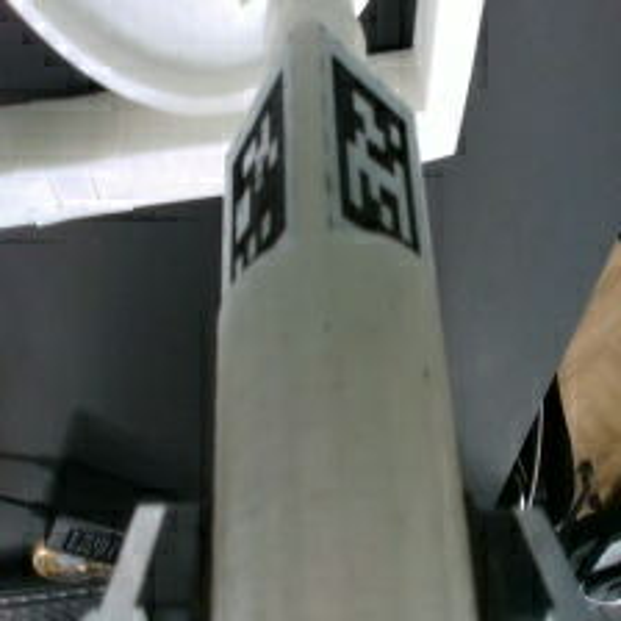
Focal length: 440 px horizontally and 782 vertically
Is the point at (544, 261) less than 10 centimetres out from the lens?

No

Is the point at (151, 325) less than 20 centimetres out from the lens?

No

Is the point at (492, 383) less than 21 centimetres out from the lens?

No

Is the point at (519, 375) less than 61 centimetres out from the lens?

Yes

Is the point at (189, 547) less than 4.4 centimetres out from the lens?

No

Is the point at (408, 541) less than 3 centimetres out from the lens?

No

